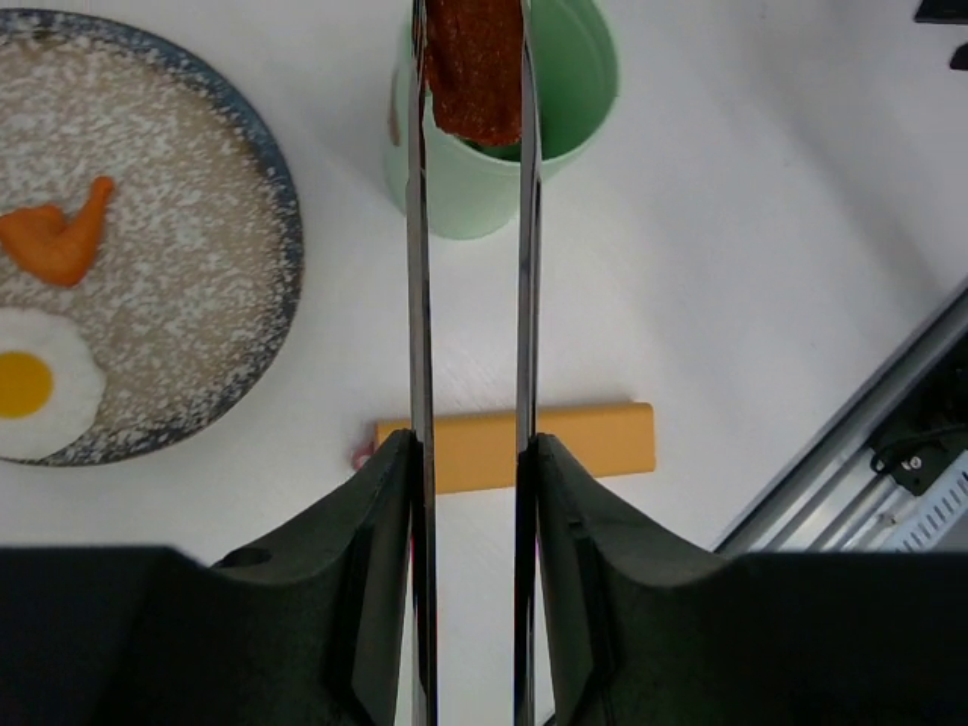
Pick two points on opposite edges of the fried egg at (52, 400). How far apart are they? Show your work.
Real size ≈ 8.4 cm
Opposite edges: (52, 316), (52, 454)
Size in pixels = 454 - 316 = 138 px
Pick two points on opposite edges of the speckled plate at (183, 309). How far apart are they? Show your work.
Real size ≈ 25.7 cm
Opposite edges: (151, 35), (151, 451)
Size in pixels = 451 - 35 = 416 px
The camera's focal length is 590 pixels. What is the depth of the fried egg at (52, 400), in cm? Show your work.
Depth = focal length × real size / size in pixels = 590 × 8.4 / 138 = 35.9 cm
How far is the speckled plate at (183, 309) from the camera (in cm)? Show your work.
Depth = focal length × real size / size in pixels = 590 × 25.7 / 416 = 36.4 cm
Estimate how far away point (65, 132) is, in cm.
36.0
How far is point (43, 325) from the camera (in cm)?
35.5
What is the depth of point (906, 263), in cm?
51.0
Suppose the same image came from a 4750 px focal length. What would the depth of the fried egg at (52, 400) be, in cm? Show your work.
Depth = focal length × real size / size in pixels = 4750 × 8.4 / 138 = 289.1 cm
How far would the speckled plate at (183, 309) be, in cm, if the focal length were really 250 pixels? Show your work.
Depth = focal length × real size / size in pixels = 250 × 25.7 / 416 = 15.4 cm
